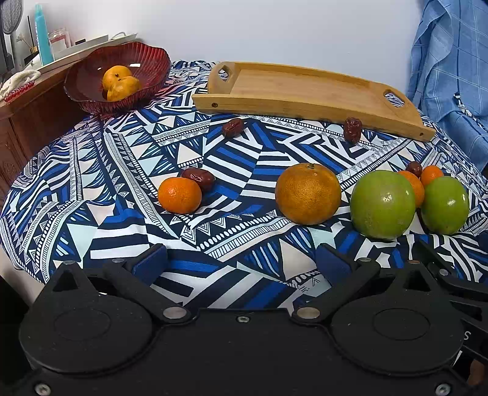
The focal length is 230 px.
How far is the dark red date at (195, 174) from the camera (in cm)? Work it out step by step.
Actual span: about 2.9 cm
Endpoints: (186, 168), (212, 186)
Span in pixels = sqrt((212 - 186)^2 + (186 - 168)^2) = 32 px
Distance = focal length * actual span / span in pixels = 230 * 2.9 / 32 = 20.8 cm
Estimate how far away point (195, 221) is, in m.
0.17
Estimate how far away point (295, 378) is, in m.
0.04
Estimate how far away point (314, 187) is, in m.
0.15
